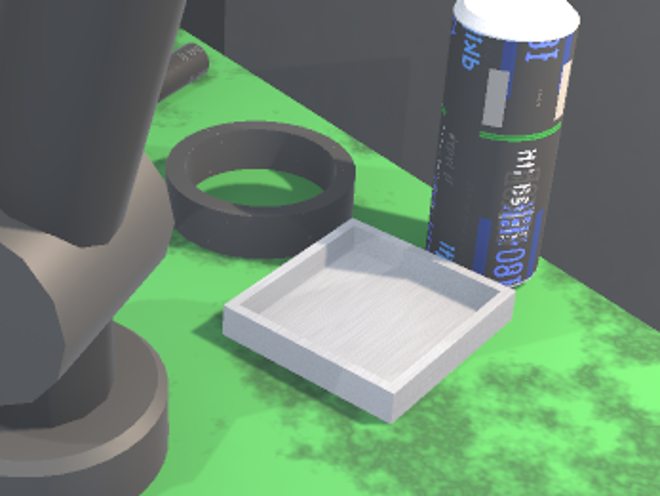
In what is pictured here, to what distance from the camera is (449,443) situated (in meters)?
0.553

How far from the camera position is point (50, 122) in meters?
0.413

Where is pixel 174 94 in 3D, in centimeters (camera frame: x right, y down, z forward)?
(-9.1, -9.0, 79.0)

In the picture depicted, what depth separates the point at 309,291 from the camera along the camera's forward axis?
62.9 cm

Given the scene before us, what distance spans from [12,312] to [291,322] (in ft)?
0.617

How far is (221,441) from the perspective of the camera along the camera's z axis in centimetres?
54.5

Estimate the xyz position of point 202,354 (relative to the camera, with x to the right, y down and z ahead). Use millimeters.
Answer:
(-55, 46, 590)

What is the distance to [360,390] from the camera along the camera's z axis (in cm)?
56.3

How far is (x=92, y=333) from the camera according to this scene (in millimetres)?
466

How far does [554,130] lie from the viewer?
603 mm

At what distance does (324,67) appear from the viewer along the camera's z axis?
133.9cm

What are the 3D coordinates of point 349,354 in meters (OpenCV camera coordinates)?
(0.008, 0.046, 0.592)

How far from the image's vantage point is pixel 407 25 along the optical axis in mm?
1221
